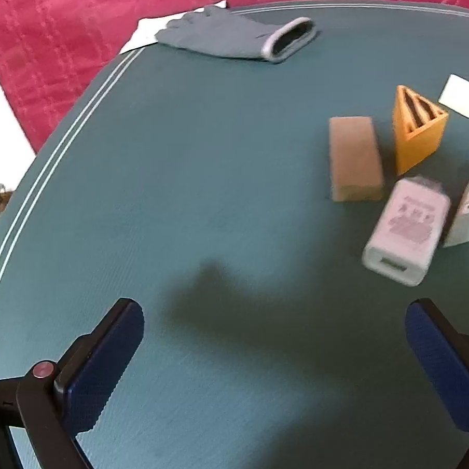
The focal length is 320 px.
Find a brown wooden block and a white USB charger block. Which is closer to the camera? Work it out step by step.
Brown wooden block: pixel (354, 158), depth ≈ 17.3 cm
White USB charger block: pixel (407, 231), depth ≈ 13.3 cm
Depths: 13.3 < 17.3
Closer to the camera: white USB charger block
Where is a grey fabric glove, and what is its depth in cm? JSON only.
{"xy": [236, 36], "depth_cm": 29.6}
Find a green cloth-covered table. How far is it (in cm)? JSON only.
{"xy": [181, 175], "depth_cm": 20.1}
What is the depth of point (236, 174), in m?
0.20
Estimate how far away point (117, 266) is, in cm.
16.3
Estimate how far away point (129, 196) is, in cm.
19.5
